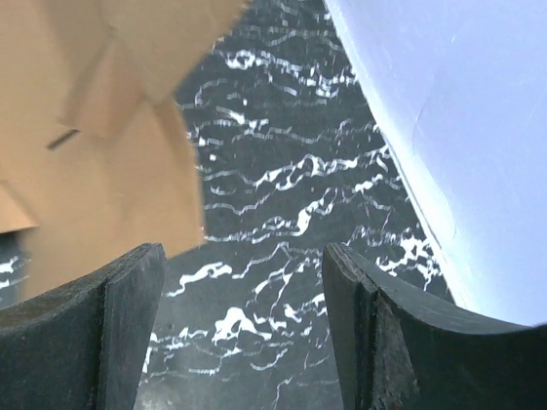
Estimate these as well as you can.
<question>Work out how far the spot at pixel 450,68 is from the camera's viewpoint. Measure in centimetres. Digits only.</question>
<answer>47.6</answer>
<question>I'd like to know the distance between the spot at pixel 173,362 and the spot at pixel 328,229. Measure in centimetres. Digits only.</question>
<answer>21.9</answer>
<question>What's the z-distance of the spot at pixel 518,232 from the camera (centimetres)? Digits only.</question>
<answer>44.4</answer>
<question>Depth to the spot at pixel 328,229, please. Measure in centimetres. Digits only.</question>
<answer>44.5</answer>
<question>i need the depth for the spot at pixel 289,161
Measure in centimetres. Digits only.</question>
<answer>45.6</answer>
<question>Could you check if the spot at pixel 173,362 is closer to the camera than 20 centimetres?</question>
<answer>No</answer>
